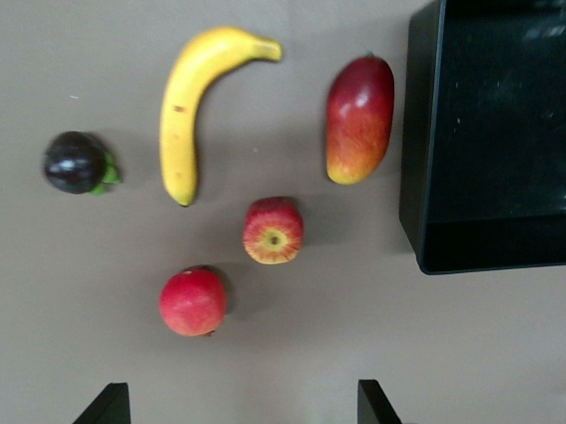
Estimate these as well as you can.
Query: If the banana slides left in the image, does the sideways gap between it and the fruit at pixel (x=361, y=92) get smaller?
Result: no
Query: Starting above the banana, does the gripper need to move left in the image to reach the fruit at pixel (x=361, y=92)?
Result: no
